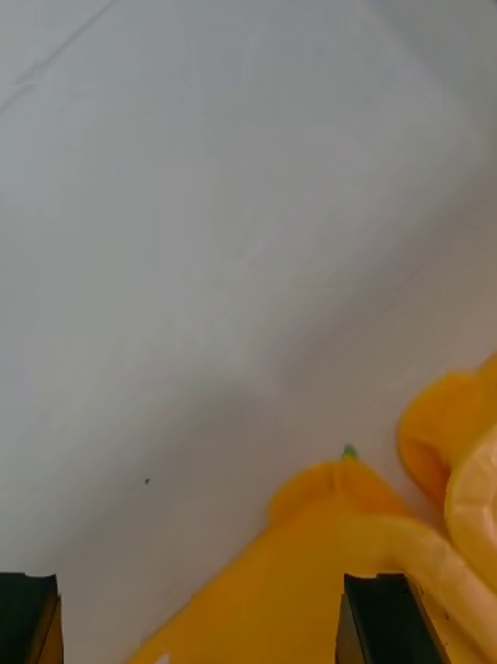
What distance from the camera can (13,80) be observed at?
218 millimetres

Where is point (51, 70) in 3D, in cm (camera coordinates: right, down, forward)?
(-7.2, -9.5, 21.9)

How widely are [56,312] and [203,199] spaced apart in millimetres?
70

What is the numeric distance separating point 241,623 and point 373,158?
0.188 meters

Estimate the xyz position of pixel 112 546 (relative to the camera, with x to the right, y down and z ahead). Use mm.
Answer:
(-54, 85, 251)

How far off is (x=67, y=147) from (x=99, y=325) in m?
0.068

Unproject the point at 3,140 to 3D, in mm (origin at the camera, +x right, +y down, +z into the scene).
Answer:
(-90, -70, 221)

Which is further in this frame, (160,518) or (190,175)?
(160,518)

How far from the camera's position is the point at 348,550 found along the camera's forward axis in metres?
0.191

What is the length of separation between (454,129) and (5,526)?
0.758ft

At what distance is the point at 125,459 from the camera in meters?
0.246

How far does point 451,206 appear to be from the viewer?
0.800 feet

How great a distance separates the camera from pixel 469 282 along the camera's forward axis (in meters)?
0.248

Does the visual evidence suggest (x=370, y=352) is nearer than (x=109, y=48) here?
No

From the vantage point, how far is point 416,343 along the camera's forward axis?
0.250 metres

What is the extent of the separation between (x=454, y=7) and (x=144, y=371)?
0.589ft

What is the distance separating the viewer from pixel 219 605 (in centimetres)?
25.2

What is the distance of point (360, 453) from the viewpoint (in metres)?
0.256

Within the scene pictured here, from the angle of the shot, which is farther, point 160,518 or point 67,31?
point 160,518

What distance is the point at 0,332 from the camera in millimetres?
233

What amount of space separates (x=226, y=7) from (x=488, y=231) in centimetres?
13.0
